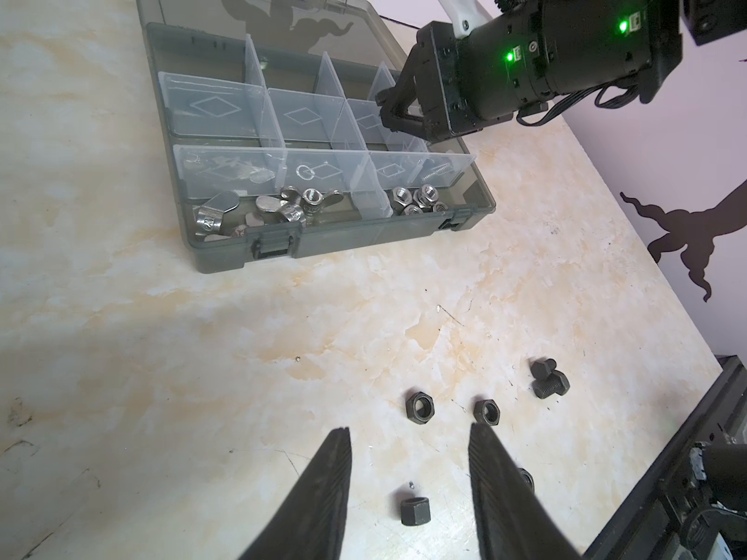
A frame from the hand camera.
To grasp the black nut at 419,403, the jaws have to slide right.
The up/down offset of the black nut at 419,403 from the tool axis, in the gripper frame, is 12.8 cm down.
